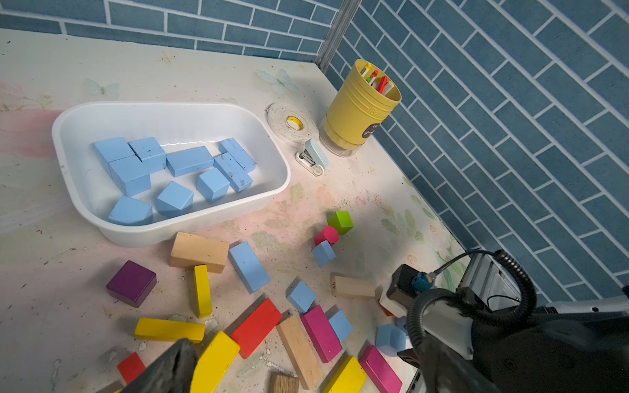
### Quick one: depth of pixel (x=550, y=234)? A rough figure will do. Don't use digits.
fifty-six centimetres

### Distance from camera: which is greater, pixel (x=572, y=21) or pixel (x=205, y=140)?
pixel (x=572, y=21)

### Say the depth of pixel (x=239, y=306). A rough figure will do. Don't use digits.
twenty-eight centimetres

